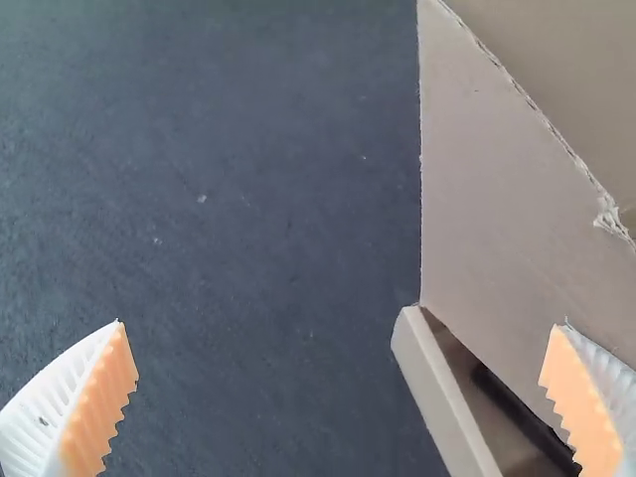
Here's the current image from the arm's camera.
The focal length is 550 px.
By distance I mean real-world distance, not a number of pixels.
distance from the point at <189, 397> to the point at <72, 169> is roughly 16.8cm
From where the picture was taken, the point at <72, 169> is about 31.3cm away.
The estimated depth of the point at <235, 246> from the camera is 29.4cm.
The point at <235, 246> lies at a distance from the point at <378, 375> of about 10.3cm.
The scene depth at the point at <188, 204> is 30.3cm.
